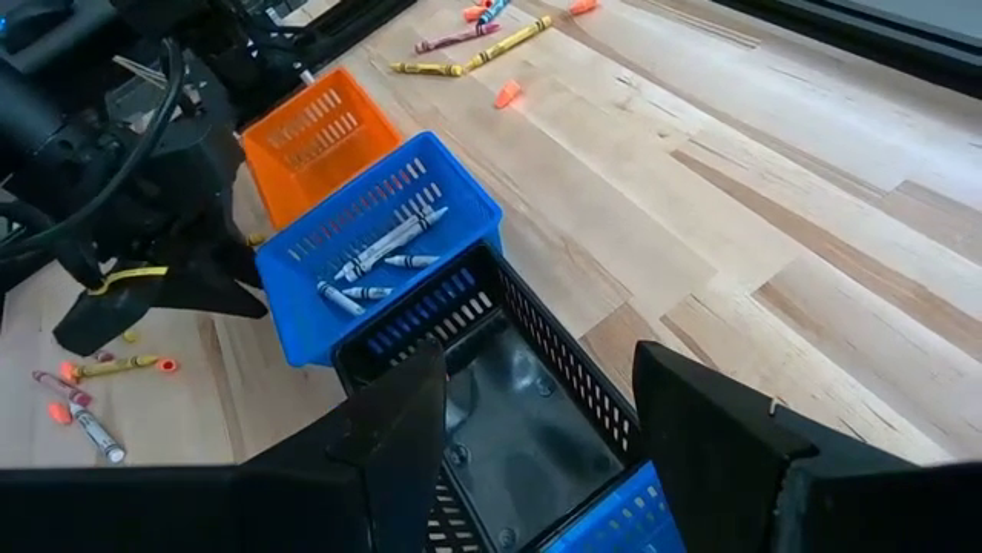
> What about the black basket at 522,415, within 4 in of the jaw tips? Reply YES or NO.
NO
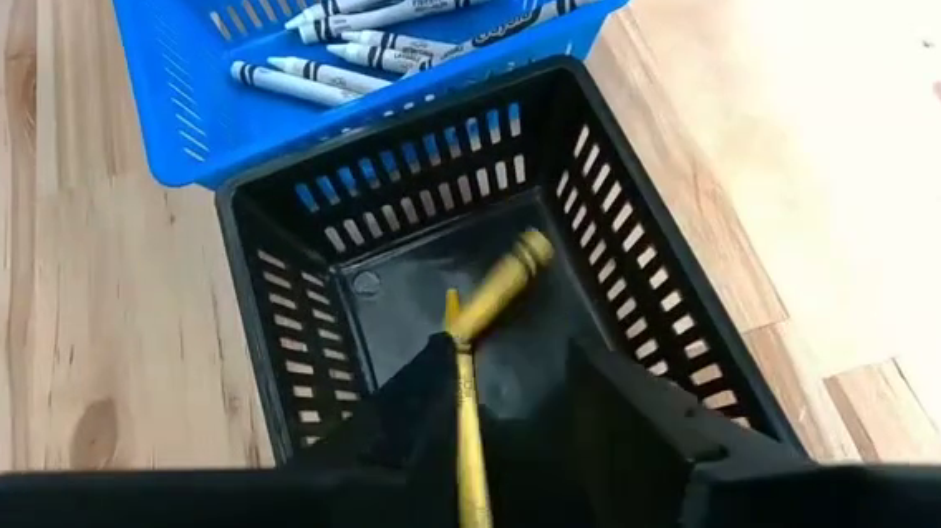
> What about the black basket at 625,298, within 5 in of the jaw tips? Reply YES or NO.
YES
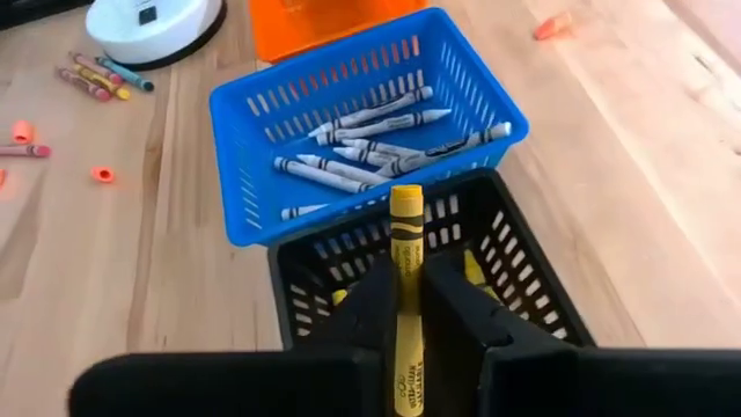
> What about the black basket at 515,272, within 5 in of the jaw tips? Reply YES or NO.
YES
